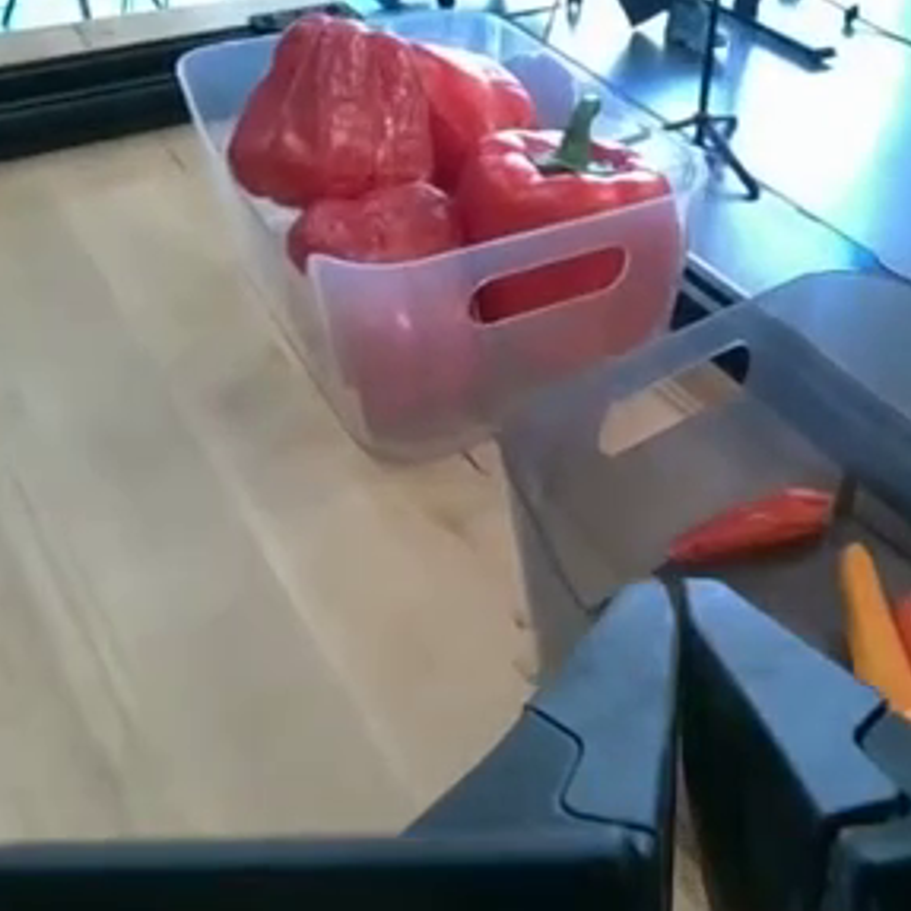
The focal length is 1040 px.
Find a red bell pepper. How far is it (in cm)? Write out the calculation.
Pixel: (331, 141)
Endpoints: (246, 111), (426, 111)
Span in the image = 426 − 246 = 180 px
True span ≈ 6.4 cm
Depth = focal length × true span / span in the image = 1040 × 6.4 / 180 = 37.0 cm
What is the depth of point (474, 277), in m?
0.31
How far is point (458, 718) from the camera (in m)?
0.28
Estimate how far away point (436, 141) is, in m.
0.38
